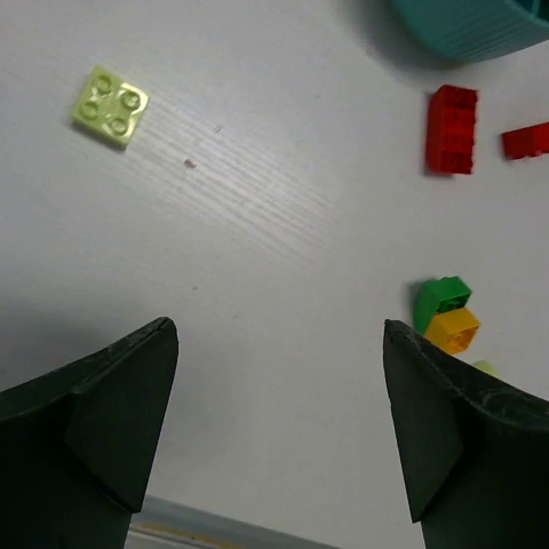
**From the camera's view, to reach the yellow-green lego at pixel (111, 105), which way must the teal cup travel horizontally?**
left

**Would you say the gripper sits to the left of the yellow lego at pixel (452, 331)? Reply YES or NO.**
YES

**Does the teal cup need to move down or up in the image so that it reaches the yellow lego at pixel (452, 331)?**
down

